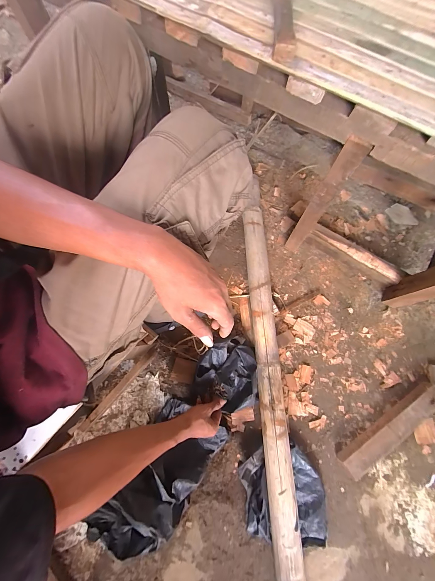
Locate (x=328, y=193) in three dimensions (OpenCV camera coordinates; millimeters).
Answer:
(223, -193, 463)

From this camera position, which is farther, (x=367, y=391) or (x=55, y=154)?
(x=367, y=391)

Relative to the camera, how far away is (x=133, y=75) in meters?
0.324

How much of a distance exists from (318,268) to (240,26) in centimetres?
57.1

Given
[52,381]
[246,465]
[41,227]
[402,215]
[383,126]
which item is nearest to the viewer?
[41,227]

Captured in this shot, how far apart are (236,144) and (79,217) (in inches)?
8.07

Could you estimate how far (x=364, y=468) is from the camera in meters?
0.545

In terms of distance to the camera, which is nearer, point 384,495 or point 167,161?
point 167,161

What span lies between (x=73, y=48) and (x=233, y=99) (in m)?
0.798

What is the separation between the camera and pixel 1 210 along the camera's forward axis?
8.82 inches

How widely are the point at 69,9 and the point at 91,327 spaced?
15.08 inches

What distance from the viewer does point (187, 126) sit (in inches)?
11.21

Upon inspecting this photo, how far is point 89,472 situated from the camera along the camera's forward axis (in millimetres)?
307

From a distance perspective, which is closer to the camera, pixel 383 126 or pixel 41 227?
pixel 41 227

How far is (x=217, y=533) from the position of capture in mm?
542

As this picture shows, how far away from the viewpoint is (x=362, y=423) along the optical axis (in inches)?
23.80

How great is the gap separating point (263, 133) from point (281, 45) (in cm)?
61.9

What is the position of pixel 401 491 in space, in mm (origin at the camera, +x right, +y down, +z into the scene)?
(453, 494, 571)

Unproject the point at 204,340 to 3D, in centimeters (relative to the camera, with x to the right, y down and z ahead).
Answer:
(-1.7, 6.5, 30.0)

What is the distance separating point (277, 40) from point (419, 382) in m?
0.817

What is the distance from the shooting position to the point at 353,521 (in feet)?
1.814

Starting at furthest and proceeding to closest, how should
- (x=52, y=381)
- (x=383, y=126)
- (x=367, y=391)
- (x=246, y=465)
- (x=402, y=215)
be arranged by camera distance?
(x=402, y=215)
(x=367, y=391)
(x=246, y=465)
(x=383, y=126)
(x=52, y=381)

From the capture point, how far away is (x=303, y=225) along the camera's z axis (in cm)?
57.9
